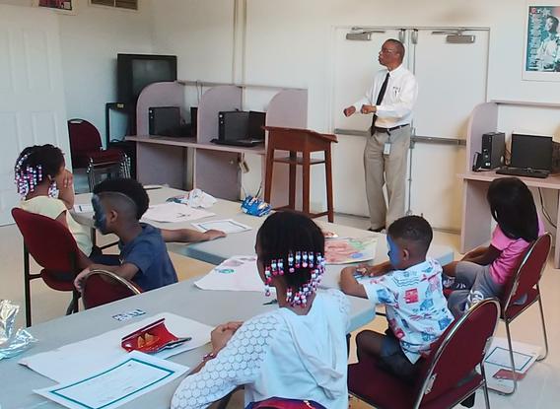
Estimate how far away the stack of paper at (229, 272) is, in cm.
223.8
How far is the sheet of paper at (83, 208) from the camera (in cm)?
330.9
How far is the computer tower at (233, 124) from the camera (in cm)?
658.2
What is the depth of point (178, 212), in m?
3.236
